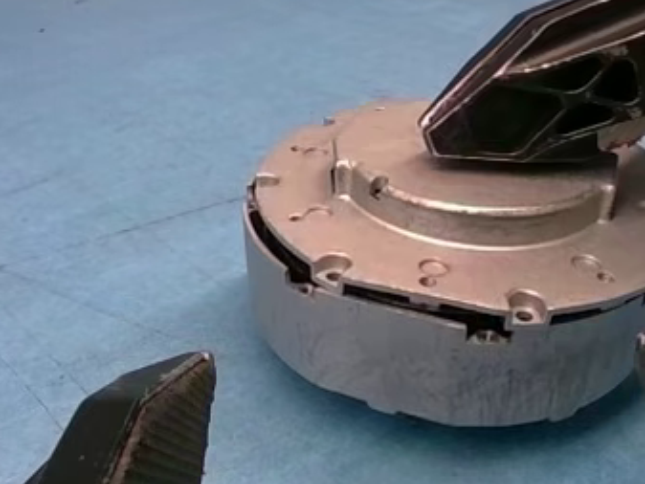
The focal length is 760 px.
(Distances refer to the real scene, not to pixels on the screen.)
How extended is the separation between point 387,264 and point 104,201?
0.112m

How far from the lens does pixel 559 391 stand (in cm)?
13.3

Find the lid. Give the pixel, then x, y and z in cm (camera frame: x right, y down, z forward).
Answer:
(479, 215), at (2.8, -0.5, 13.6)

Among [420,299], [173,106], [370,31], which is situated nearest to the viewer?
[420,299]

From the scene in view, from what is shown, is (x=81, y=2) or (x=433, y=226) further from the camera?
(x=81, y=2)

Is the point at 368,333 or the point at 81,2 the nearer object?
the point at 368,333

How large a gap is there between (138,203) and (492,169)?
11.0 centimetres

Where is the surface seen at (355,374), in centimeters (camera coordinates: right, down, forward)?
(0.6, 2.4, 13.8)

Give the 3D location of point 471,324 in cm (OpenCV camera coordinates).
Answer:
(2.5, 1.4, 12.6)

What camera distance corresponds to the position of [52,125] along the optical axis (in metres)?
0.260

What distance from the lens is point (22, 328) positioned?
0.569ft

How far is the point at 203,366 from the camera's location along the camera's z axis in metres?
0.108

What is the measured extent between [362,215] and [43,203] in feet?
0.363

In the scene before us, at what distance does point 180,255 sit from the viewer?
19.7 cm

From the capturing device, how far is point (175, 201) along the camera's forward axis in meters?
0.218

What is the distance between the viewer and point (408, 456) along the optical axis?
140 mm

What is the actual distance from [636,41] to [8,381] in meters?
0.138

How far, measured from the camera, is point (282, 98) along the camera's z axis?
281mm

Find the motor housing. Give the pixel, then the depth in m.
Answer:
[450,349], 0.126 m
